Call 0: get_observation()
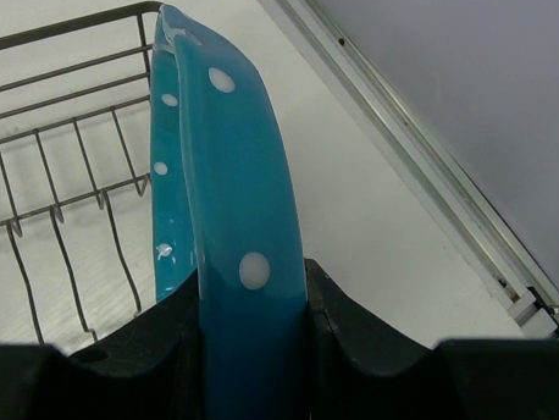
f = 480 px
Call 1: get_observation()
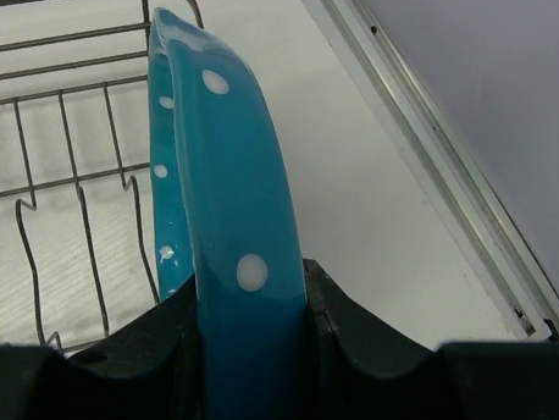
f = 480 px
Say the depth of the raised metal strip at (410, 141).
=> 40.3 centimeters
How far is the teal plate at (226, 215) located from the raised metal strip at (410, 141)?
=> 33.3 centimeters
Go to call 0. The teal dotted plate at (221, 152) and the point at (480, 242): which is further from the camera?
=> the point at (480, 242)
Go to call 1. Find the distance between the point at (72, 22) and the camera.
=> 34.1 centimeters
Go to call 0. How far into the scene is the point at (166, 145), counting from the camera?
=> 23.1 centimeters
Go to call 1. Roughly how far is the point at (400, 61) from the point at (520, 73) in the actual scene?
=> 11.3 centimeters
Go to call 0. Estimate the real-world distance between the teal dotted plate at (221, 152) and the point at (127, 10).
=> 24.0 centimeters
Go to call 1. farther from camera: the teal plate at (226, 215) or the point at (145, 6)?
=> the point at (145, 6)
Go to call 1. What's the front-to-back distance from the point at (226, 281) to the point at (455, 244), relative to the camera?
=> 28.8 centimeters
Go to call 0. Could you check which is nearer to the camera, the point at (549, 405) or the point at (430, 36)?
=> the point at (549, 405)
